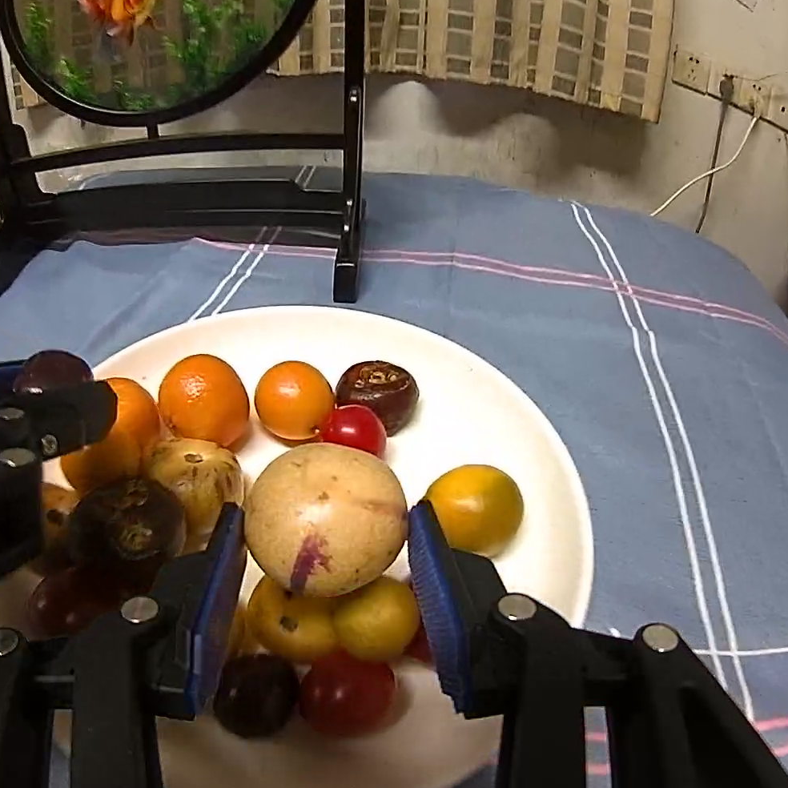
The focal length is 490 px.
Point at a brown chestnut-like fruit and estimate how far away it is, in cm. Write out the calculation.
Position in the image: (379, 386)
Endpoints: (346, 371), (413, 412)
Size in the image = sqrt((413 - 346)^2 + (412 - 371)^2) = 79 px
Physical size ≈ 3.9 cm
Depth = focal length * physical size / size in the image = 490 * 3.9 / 79 = 24.2 cm
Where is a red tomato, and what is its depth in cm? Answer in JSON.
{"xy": [347, 697], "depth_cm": 12.8}
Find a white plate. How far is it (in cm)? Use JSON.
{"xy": [295, 780], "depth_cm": 12.1}
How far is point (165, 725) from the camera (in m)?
0.139
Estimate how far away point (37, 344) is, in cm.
31.3
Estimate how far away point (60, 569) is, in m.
0.150
